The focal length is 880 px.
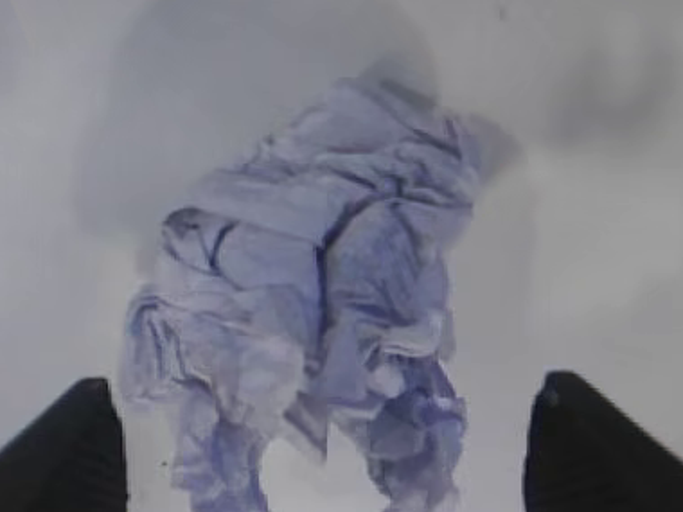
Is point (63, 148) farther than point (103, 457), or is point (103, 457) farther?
point (63, 148)

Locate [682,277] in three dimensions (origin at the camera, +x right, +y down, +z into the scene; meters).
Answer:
(0.073, 0.005, 0.193)

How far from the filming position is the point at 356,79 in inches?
6.45

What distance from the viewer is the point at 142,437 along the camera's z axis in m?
0.18

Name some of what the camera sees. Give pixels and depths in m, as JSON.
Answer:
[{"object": "paper", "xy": [311, 291], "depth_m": 0.132}]

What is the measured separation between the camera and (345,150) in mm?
148

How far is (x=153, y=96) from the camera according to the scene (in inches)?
6.18

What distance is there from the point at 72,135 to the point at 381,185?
0.06 metres

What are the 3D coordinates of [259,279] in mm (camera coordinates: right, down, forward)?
(-12, 4, 133)

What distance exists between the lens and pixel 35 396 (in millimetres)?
169

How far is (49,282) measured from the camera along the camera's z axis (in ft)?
0.54

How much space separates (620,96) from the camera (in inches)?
6.96

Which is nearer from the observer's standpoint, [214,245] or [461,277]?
[214,245]

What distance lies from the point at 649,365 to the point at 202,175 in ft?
0.35

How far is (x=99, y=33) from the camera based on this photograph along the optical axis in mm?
152

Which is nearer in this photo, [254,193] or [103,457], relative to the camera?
[103,457]

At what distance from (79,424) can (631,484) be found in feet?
0.20
